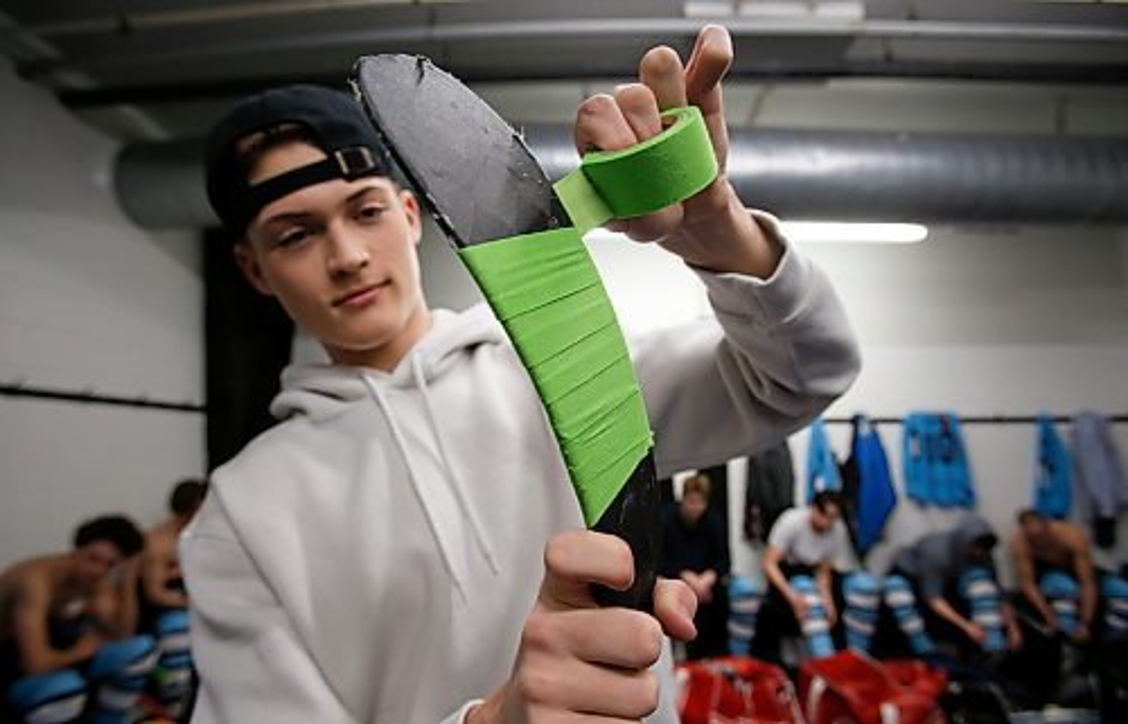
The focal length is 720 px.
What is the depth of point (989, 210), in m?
2.591
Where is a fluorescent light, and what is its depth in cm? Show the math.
Location: (824, 231)
Edge pixels: (589, 235), (923, 231)
Span in pixels = sqrt((923 - 589)**2 + (235 - 231)**2) = 334 px
Real span ~ 106.0 cm
Distance from the camera = focal length * real span / span in pixels = 720 * 106.0 / 334 = 228.5 cm
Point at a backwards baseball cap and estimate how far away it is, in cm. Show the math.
Location: (280, 111)
Edge pixels: (208, 177), (368, 120)
Span in pixels = sqrt((368 - 208)**2 + (177 - 120)**2) = 170 px
Real span ~ 17.3 cm
Distance from the camera = focal length * real span / span in pixels = 720 * 17.3 / 170 = 73.3 cm
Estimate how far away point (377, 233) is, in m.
0.718
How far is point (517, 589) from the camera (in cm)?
65.8
